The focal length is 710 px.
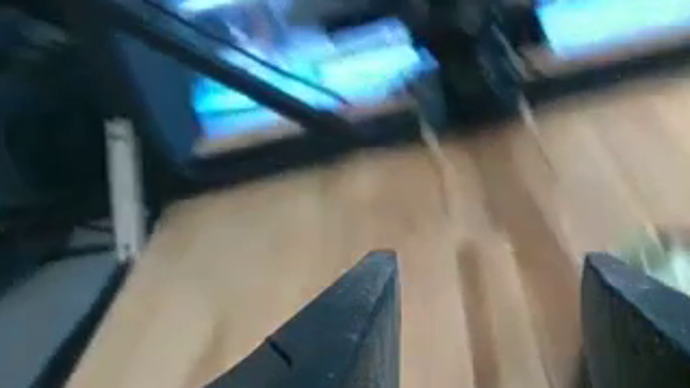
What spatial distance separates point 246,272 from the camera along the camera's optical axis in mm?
646

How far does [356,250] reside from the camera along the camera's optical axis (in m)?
0.615

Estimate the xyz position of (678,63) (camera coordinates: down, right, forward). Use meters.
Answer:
(-0.144, 0.368, 0.736)

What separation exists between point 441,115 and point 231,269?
0.928 ft

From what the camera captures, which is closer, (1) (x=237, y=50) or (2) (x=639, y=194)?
(2) (x=639, y=194)

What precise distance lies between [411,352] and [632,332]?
410mm

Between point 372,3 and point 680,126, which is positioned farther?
point 680,126

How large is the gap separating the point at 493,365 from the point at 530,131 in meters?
0.332

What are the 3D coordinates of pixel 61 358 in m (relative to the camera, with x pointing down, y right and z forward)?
(0.134, -0.229, 0.617)

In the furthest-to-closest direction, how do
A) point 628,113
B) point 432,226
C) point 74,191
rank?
point 74,191 > point 628,113 > point 432,226

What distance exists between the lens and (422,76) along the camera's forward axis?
81.2 centimetres

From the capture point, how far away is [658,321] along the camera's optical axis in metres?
0.078

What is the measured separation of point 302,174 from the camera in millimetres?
796

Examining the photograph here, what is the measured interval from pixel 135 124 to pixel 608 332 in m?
0.753

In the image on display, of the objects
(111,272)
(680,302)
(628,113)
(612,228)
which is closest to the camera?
(680,302)

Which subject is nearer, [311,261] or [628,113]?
[311,261]

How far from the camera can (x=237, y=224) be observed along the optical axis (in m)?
0.737

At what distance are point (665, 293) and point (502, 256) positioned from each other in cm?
46.3

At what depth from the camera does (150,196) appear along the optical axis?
83.4 cm

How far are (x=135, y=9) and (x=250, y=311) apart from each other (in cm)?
35.5

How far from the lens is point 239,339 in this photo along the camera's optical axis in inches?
22.02

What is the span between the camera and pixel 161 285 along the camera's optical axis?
0.671 m

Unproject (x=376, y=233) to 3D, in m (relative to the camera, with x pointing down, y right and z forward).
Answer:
(0.034, 0.030, 0.630)
